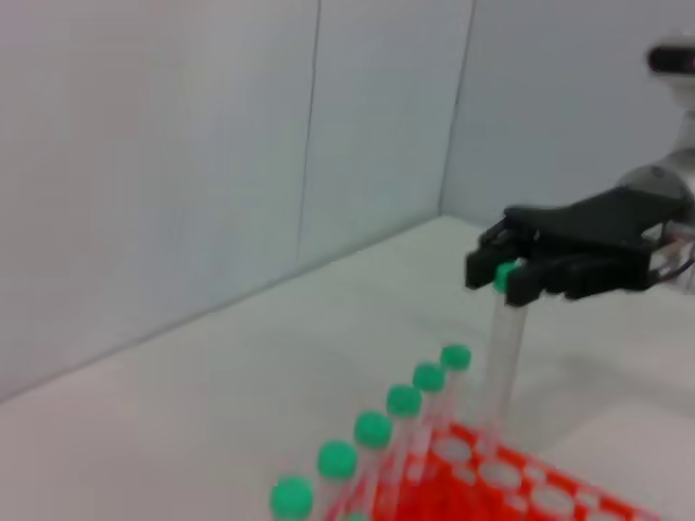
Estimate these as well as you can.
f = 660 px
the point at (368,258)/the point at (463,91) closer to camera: point at (368,258)
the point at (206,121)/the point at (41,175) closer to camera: point at (41,175)
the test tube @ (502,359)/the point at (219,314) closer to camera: test tube @ (502,359)
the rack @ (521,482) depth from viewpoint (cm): 45.0
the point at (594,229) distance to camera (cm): 44.4
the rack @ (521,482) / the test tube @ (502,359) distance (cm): 8.3
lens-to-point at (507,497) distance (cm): 43.8
